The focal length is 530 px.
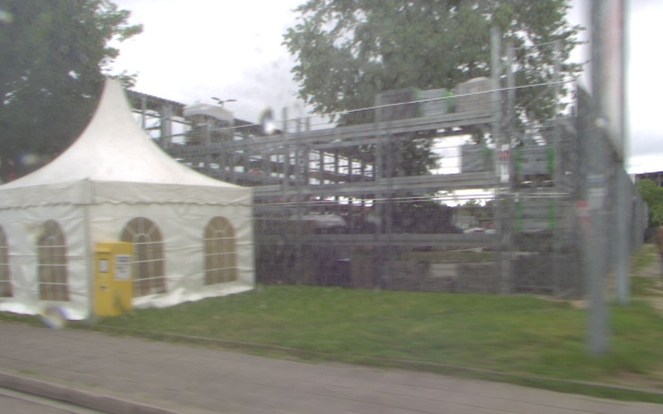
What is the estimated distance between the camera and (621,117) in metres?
8.75

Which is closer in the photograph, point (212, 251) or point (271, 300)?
point (271, 300)

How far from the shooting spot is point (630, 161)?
29.3 ft

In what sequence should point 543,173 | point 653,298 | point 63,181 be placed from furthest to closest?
point 543,173 > point 653,298 > point 63,181

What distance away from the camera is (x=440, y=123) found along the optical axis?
1172cm

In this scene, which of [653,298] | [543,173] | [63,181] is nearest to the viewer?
[63,181]

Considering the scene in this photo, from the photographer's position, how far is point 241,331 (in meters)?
7.95

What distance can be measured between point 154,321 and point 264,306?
6.33ft

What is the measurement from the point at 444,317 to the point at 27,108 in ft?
39.2

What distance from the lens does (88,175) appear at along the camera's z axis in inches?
390

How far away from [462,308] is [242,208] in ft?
18.9

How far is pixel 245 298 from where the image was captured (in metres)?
11.1

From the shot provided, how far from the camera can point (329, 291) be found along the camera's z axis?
11.1 m

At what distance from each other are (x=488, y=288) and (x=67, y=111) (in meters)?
12.1

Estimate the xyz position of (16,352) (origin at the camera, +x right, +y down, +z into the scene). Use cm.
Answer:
(-424, 190, 734)

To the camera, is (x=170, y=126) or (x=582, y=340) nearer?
(x=582, y=340)

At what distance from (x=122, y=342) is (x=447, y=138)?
7.25m

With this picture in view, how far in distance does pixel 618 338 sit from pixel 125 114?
10317 millimetres

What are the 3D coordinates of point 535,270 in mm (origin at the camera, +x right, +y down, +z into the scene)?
(4786, 1439, 12193)

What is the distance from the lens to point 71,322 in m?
9.17

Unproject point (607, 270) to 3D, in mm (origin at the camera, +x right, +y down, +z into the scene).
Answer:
(2864, 637, 5360)

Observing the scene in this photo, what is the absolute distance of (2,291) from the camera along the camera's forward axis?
35.5 feet

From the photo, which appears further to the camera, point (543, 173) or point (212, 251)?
point (212, 251)
